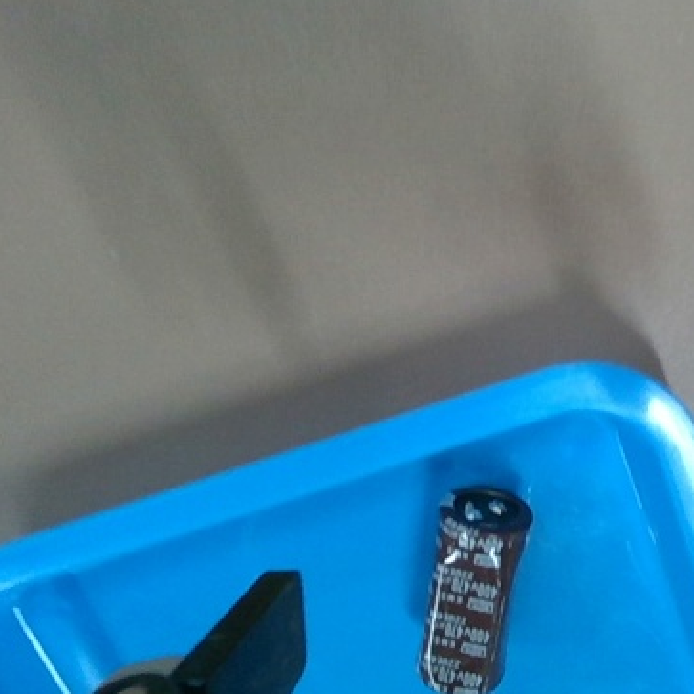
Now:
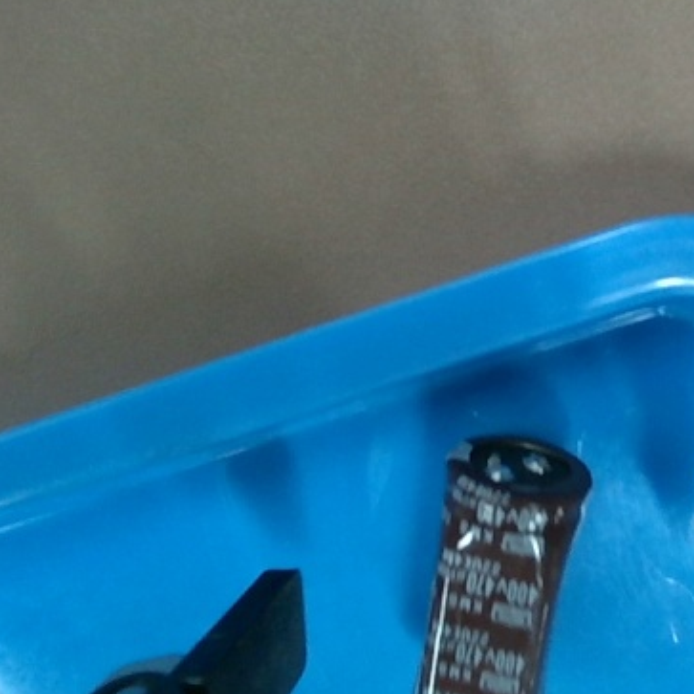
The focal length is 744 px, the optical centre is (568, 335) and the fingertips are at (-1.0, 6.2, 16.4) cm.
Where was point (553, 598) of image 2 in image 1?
[508, 594]
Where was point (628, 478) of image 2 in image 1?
[560, 515]
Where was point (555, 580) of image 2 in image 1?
[509, 582]
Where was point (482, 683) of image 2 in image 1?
[462, 649]
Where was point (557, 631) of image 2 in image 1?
[511, 616]
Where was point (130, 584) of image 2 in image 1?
[223, 590]
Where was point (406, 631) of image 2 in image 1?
[411, 617]
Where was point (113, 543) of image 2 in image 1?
[212, 564]
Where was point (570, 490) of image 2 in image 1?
[519, 524]
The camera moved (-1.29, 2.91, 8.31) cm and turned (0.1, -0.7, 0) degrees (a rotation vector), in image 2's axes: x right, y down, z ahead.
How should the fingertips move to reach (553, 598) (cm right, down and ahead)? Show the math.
In image 1: (508, 594)
Lens distortion: small
Corrected for the turn = (508, 594) rotated by (-0.1, 0.7, 0) degrees = (517, 595)
Disparity in x = 517 - 553 = -36 px
Pixels from centre = 517 - 568 = -51 px
Depth = (focal length * move right - pixels from centre * move ahead) / disparity = (744 * (-1.29) - (-51) * 8.31) / (-36) = (-959.76 - (-423.81)) / (-36) = -535.95 / (-36) = 14.9 cm
Right of the camera = (x - centre x) * depth / focal length = (553 - 568) * 14.9 / 744 = -0.3 cm
Down from the camera = (y - centre y) * depth / focal length = (598 - 335) * 14.9 / 744 = 5.3 cm
Offset = (right, down, depth) - fingertips = (-0.3, 5.3, 14.9) - (-1.0, 6.2, 16.4) = (0.7, -0.9, -1.5) cm
Between the fingers? maybe
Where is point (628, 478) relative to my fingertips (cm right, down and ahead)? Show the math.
In image 1: (560, 515)
Lens distortion: small
Corrected for the turn = (560, 515) rotated by (-0.1, 0.7, 0) degrees = (569, 516)
Disparity in x = 569 - 628 = -59 px
Pixels from centre = 569 - 568 = 1 px
Depth = (focal length * move right - pixels from centre * move ahead) / disparity = (744 * (-1.29) - 1 * 8.31) / (-59) = (-959.76 - 8.31) / (-59) = -968.07 / (-59) = 16.4 cm
Right of the camera = (x - centre x) * depth / focal length = (628 - 568) * 16.4 / 744 = 1.3 cm
Down from the camera = (y - centre y) * depth / focal length = (478 - 335) * 16.4 / 744 = 3.2 cm
Offset = (right, down, depth) - fingertips = (1.3, 3.2, 16.4) - (-1.0, 6.2, 16.4) = (2.3, -3.0, 0.0) cm
Between the fingers? no
